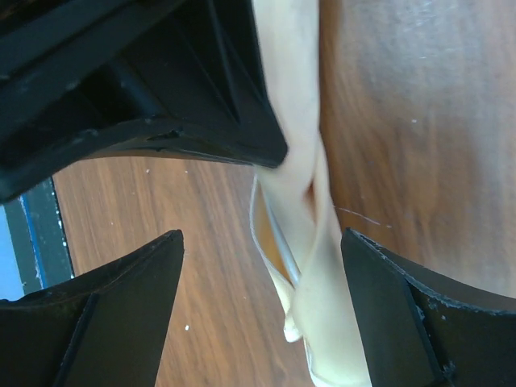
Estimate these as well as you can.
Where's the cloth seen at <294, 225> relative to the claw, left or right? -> right
